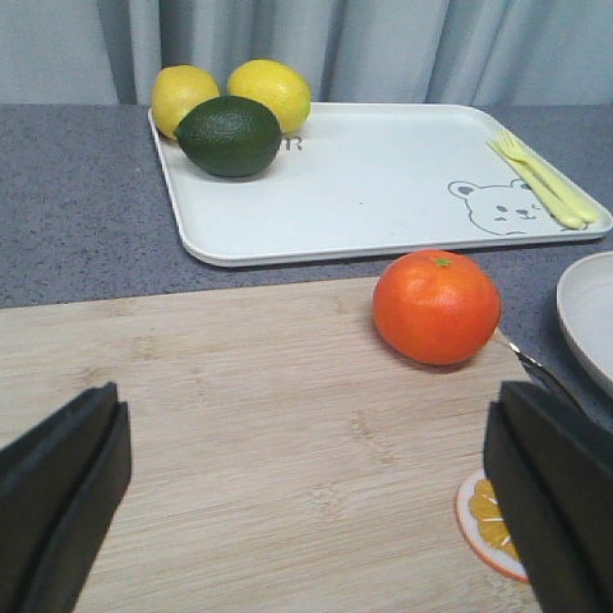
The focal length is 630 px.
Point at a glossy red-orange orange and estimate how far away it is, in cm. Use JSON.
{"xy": [437, 305], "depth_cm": 33.8}
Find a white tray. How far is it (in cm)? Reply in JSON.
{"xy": [374, 179], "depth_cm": 56.8}
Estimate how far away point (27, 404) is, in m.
0.304
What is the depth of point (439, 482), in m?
0.303
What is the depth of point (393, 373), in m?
0.358
